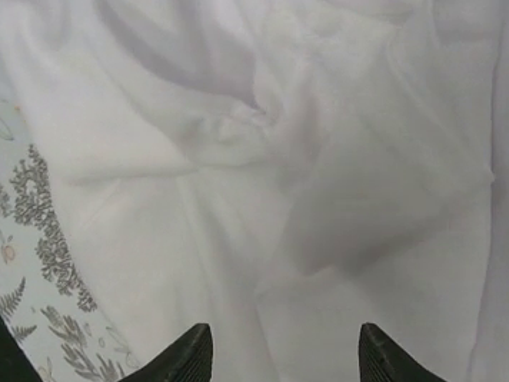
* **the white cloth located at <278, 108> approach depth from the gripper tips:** 64 mm
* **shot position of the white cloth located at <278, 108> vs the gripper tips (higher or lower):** higher
